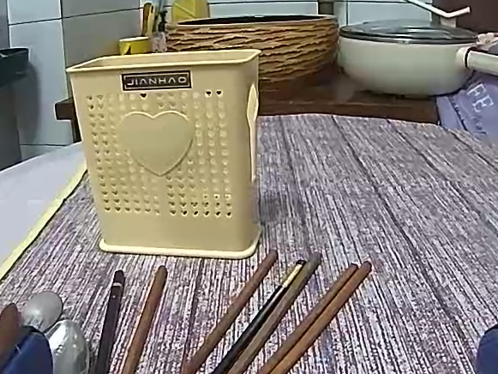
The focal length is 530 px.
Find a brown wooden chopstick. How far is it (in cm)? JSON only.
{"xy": [315, 324], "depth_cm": 32.0}
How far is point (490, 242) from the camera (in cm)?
41.1
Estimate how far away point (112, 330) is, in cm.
31.9
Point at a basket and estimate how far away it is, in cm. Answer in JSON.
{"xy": [168, 123], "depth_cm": 38.1}
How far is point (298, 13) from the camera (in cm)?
137.3
